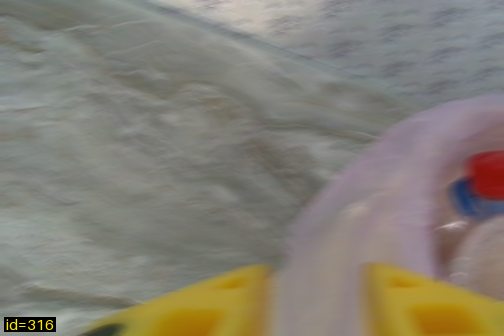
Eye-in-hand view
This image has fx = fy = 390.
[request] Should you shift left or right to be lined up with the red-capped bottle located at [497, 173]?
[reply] right
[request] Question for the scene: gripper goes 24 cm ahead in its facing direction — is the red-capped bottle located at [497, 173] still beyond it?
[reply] Nope
